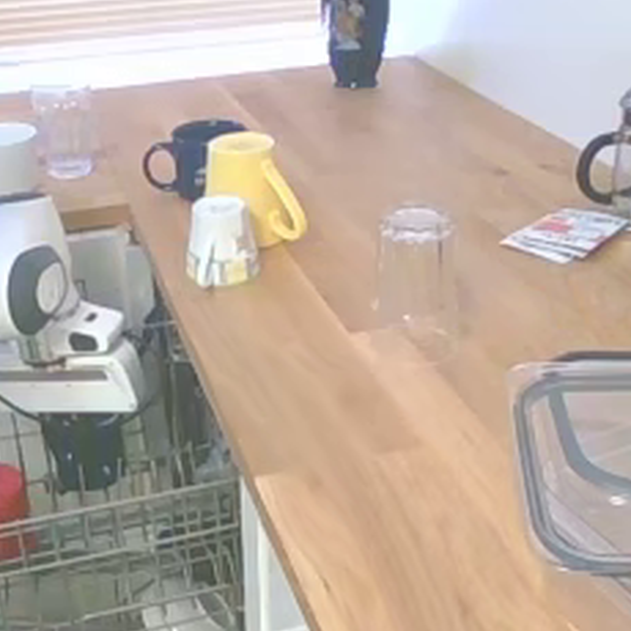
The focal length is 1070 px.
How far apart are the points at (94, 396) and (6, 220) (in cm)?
22.7
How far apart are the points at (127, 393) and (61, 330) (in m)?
0.101
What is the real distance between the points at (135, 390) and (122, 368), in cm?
3.4
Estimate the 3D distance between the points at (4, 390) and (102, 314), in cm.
15.3
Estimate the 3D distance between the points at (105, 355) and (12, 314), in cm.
14.7
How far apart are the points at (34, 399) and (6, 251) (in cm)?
22.8
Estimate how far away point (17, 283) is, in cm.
103.6
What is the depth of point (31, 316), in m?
1.049
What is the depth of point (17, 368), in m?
1.206
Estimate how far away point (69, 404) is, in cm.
120.0
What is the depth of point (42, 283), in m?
1.055
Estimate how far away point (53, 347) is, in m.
1.152
